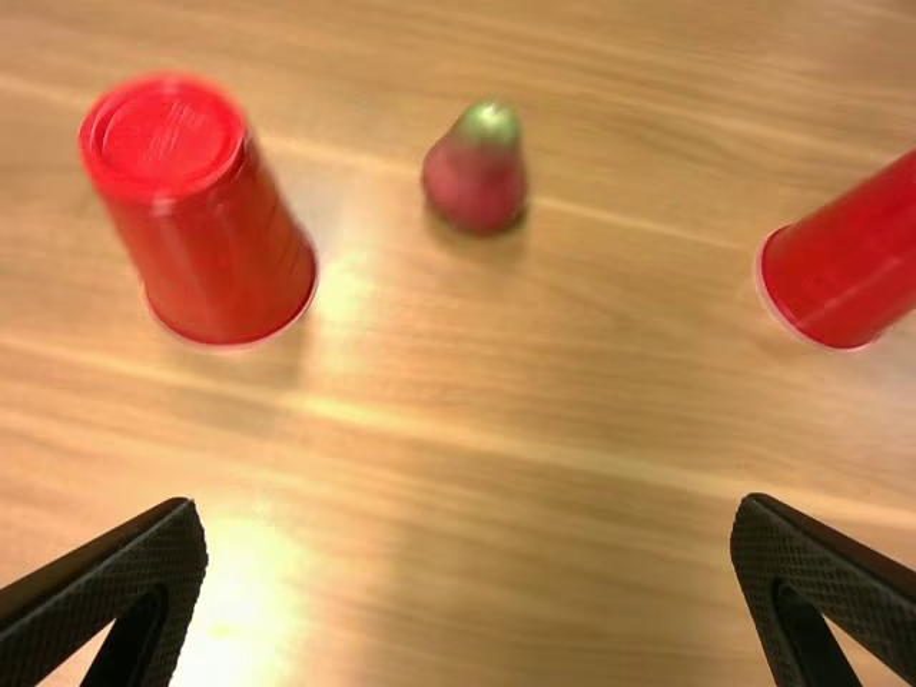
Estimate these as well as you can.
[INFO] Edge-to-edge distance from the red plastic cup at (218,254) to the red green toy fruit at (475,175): 7.2 centimeters
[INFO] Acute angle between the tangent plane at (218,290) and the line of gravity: 7 deg
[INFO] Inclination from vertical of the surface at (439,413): 90 deg
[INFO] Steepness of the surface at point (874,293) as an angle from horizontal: 82 deg
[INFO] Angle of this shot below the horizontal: 67 deg
